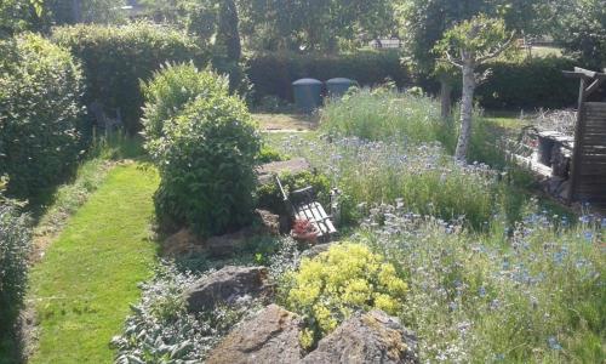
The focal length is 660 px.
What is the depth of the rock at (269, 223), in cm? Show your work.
Endpoints: (265, 209), (277, 235)
Physical size ≈ 30.9 cm
Apparent size = √((277 - 265)² + (235 - 209)²) = 29 px
Depth = focal length · physical size / apparent size = 660 · 30.9 / 29 = 703.2 cm
